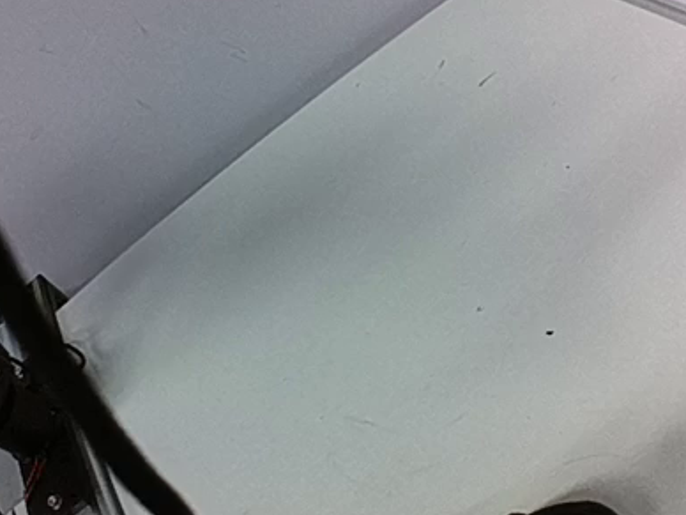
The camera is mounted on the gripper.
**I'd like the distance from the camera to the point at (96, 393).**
~552 mm

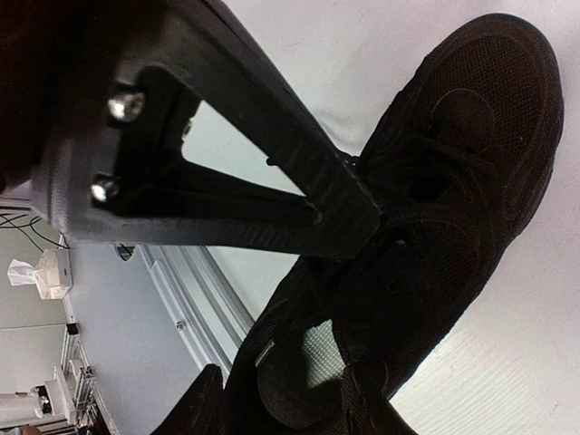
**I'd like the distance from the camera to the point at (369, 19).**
~210 mm

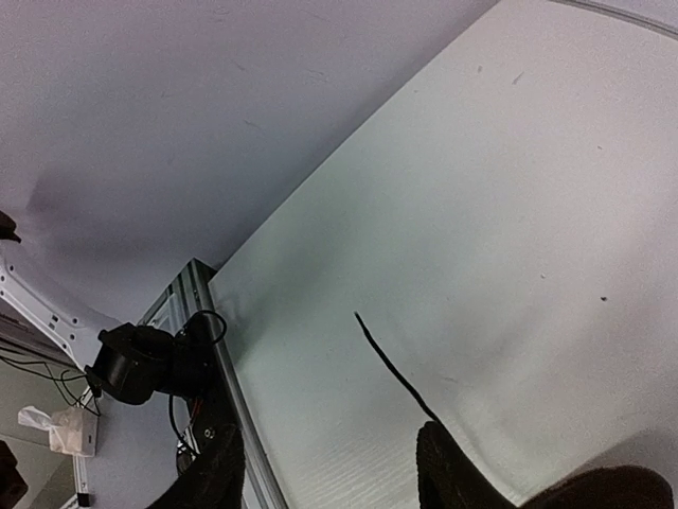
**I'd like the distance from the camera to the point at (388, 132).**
~469 mm

